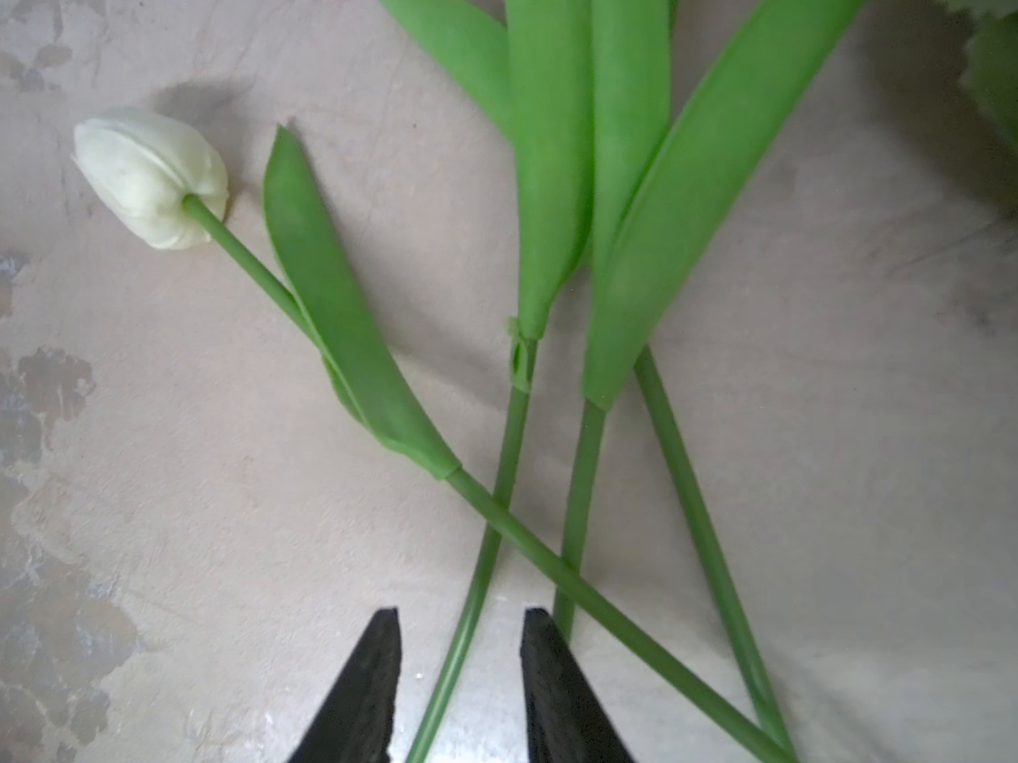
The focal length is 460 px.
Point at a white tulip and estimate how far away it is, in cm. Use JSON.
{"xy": [147, 161], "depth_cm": 13.1}
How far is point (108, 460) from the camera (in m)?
0.159
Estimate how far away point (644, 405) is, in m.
0.115
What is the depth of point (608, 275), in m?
0.093
